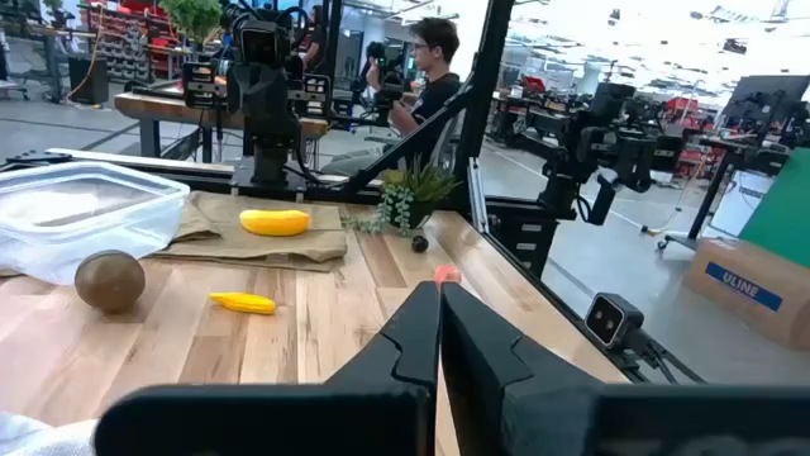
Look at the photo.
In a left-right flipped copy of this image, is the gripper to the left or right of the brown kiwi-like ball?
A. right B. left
B
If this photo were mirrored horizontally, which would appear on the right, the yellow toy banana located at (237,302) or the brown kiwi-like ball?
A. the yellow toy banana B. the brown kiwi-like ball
B
